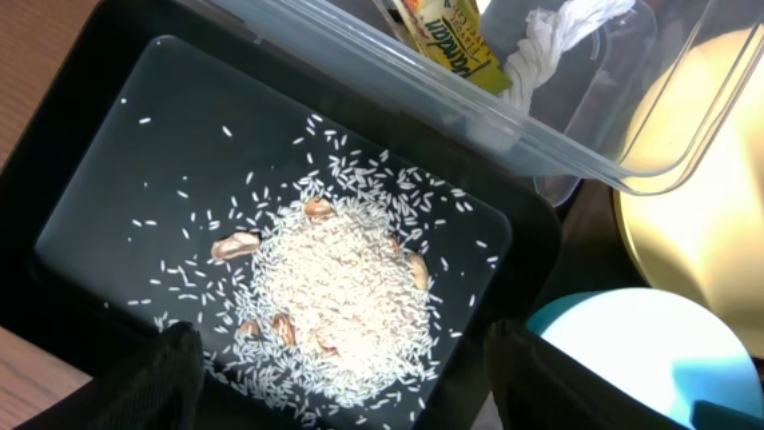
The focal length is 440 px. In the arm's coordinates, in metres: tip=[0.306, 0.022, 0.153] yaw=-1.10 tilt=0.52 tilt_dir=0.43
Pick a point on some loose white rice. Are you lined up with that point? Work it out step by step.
Loose white rice: pixel (338, 285)
Spot straight below the gripper: (332, 266)
Error right in the picture ≈ 0.004 m
Error up in the picture ≈ -0.010 m
Picture right, in the arm's axes = (cos(yaw), sin(yaw)) = (cos(-1.10), sin(-1.10)) = (0.454, -0.891)
Picture up, in the arm's axes = (-sin(yaw), cos(yaw)) = (0.891, 0.454)
Move = error right × picture right + error up × picture up = 0.004 × (0.454, -0.891) + (-0.010) × (0.891, 0.454) = (-0.007, -0.008) m
New position = tip + move = (0.306, 0.022) + (-0.007, -0.008) = (0.299, 0.014) m
Distance to move = √((-0.007)² + (-0.008)²) = 0.011 m
Lined up (within 0.02 m)? 0.011 < 0.02, so yes
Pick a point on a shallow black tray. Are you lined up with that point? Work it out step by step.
Shallow black tray: pixel (86, 203)
Spot straight below the gripper: (332, 266)
Error right in the picture ≈ -0.146 m
Error up in the picture ≈ 0.034 m
Picture right, in the arm's axes = (cos(yaw), sin(yaw)) = (cos(-1.10), sin(-1.10)) = (0.454, -0.891)
Picture up, in the arm's axes = (-sin(yaw), cos(yaw)) = (0.891, 0.454)
Move = error right × picture right + error up × picture up = -0.146 × (0.454, -0.891) + 0.034 × (0.891, 0.454) = (-0.036, 0.146) m
New position = tip + move = (0.306, 0.022) + (-0.036, 0.146) = (0.270, 0.168) m
Distance to move = √((-0.036)² + 0.146²) = 0.150 m
Lined up (within 0.02 m)? 0.150 ≥ 0.02, so no
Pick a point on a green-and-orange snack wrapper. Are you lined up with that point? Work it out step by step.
Green-and-orange snack wrapper: pixel (445, 16)
Spot straight below the gripper: (332, 266)
Error right in the picture ≈ 0.061 m
Error up in the picture ≈ 0.140 m
Picture right, in the arm's axes = (cos(yaw), sin(yaw)) = (cos(-1.10), sin(-1.10)) = (0.454, -0.891)
Picture up, in the arm's axes = (-sin(yaw), cos(yaw)) = (0.891, 0.454)
Move = error right × picture right + error up × picture up = 0.061 × (0.454, -0.891) + 0.140 × (0.891, 0.454) = (0.152, 0.009) m
New position = tip + move = (0.306, 0.022) + (0.152, 0.009) = (0.458, 0.031) m
Distance to move = √(0.152² + 0.009²) = 0.152 m
Lined up (within 0.02 m)? 0.152 ≥ 0.02, so no
